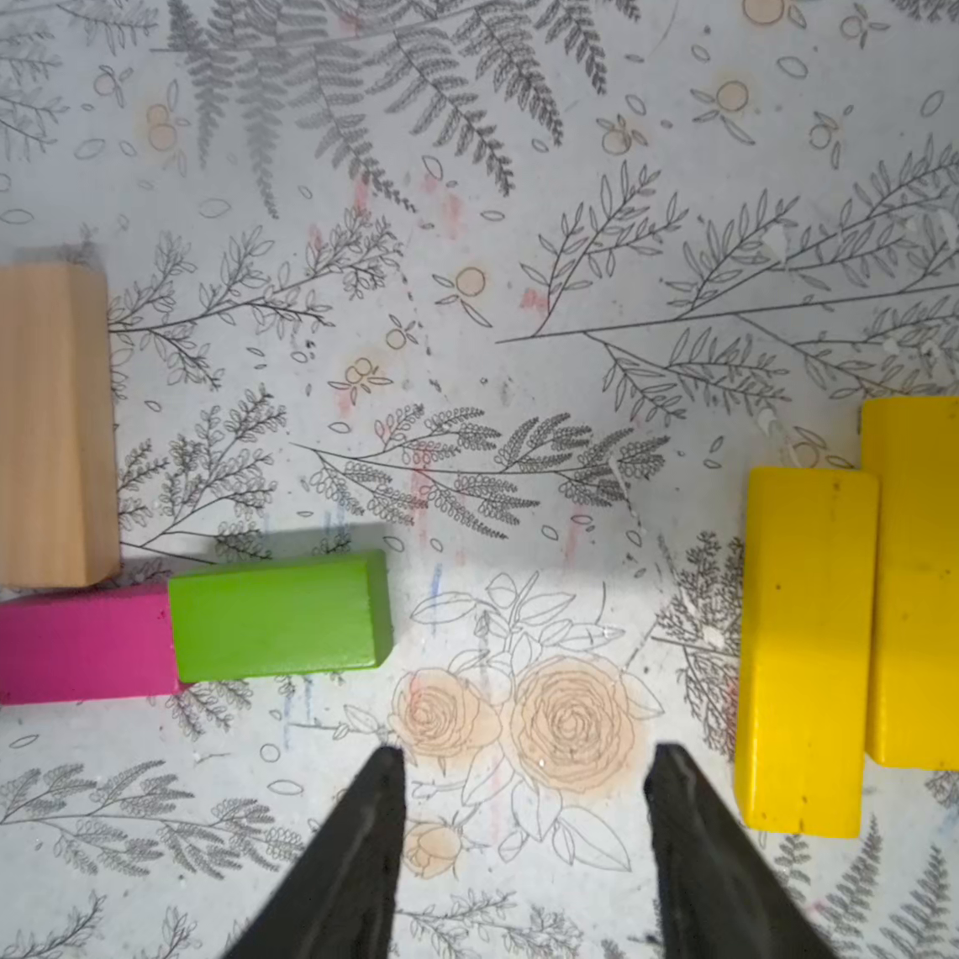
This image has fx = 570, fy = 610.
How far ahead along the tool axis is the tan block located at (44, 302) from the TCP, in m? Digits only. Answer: 0.105
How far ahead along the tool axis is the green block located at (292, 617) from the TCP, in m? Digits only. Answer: 0.063
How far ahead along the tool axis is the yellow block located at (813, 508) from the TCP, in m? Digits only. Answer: 0.065
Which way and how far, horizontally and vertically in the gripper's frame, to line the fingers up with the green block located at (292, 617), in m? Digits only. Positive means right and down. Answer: (-0.069, 0.024)
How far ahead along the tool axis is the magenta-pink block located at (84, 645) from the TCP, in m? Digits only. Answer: 0.063
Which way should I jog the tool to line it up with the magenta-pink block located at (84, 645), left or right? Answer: left
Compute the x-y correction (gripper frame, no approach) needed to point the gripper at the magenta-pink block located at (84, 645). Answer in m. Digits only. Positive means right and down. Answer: (-0.133, 0.034)
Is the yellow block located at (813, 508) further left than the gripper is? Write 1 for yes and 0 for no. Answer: 0
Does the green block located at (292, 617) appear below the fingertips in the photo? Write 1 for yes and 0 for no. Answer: 0
